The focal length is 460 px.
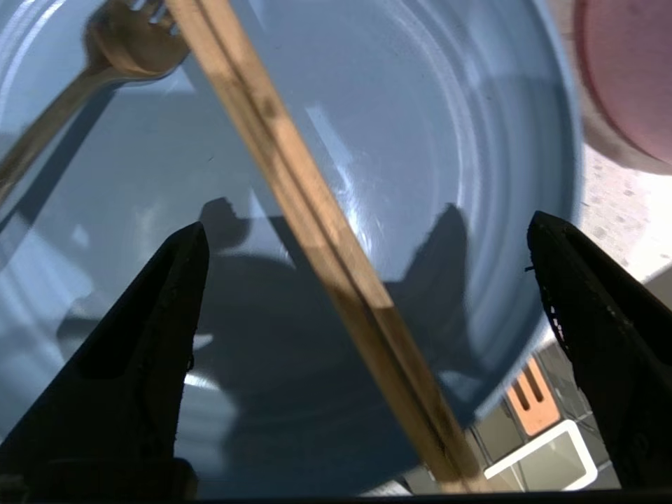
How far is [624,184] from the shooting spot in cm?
18.9

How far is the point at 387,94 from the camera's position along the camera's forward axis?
0.543 feet

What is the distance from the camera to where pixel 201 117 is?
16.3cm

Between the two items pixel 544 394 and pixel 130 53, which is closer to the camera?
pixel 130 53

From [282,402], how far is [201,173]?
87 millimetres

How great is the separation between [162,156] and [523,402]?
45.3cm

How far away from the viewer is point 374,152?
167 mm

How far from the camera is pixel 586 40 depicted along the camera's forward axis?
156 millimetres

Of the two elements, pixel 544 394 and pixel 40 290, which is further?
pixel 544 394

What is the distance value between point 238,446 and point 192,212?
84 mm

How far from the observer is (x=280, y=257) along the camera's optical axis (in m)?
0.165

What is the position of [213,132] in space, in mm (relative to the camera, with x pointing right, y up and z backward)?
(-44, 43, -163)

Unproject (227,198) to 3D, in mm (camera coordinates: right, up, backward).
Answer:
(-39, 19, -164)

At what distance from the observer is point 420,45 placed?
0.529 ft

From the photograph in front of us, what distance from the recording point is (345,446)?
0.505ft

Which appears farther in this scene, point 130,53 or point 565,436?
point 565,436
